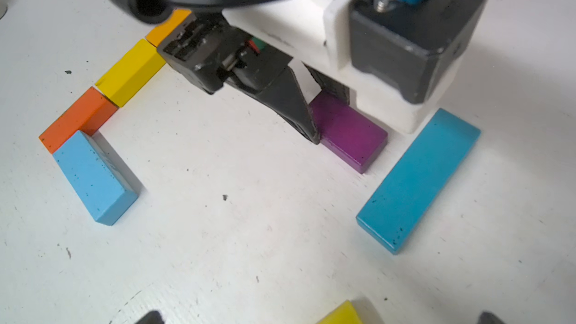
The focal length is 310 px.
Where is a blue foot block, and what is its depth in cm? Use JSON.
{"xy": [403, 196], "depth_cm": 18.8}
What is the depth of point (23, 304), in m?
0.22
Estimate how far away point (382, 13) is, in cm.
9.1
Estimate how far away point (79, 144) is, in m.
0.26
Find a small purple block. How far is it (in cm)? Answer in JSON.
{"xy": [354, 136], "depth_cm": 21.2}
